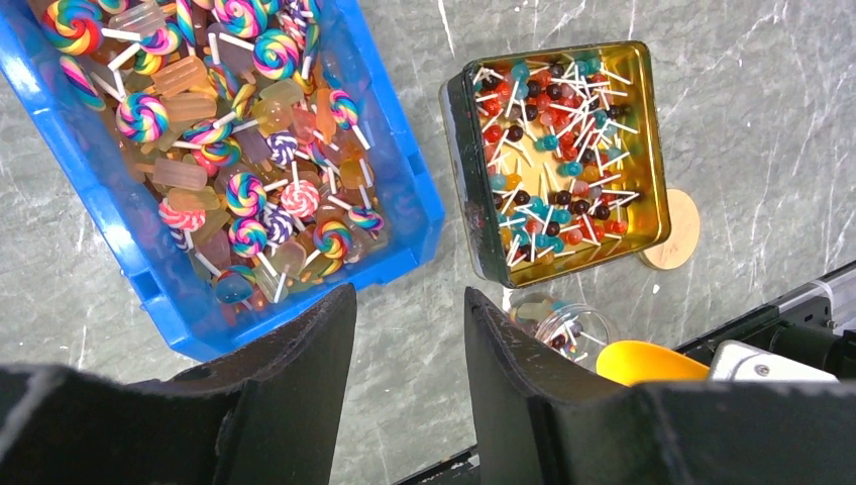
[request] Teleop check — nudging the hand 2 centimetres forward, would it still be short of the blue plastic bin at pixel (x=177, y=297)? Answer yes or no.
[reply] Yes.
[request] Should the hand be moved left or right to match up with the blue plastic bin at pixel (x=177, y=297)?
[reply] left
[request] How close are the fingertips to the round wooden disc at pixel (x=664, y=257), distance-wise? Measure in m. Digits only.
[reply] 0.381
